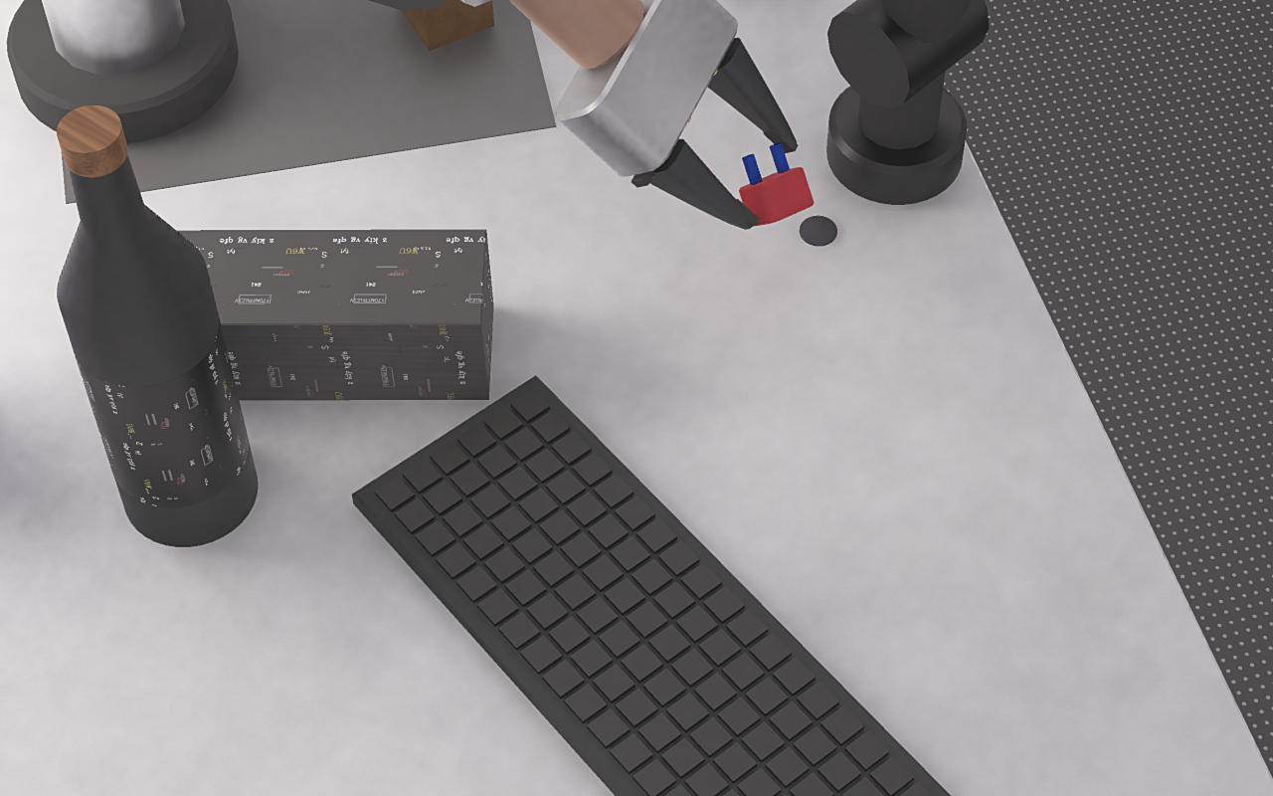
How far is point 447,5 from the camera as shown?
1.559 meters

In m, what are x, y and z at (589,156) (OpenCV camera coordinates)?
(-0.029, -0.151, 1.528)

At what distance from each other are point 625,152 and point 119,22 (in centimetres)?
36.1

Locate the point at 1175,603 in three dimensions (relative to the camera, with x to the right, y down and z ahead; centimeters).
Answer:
(29.3, 11.2, 133.2)

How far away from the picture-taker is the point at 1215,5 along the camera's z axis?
2.839 m

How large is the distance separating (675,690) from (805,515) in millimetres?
142

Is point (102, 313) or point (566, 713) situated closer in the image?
point (102, 313)

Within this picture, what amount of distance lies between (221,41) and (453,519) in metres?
0.384

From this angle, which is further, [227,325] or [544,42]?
[544,42]

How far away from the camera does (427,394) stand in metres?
1.413

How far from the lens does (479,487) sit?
53.61 inches

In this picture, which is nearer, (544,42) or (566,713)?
(566,713)

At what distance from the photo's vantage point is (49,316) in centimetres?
145.7

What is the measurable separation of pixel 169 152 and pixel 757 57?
37.9 cm

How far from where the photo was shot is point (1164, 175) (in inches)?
105.75

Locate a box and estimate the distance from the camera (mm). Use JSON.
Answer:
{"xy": [353, 311], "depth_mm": 1365}

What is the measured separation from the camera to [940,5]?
1.368 metres

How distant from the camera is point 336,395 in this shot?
1.414 meters

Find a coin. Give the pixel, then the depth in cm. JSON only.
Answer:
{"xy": [818, 231], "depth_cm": 148.7}
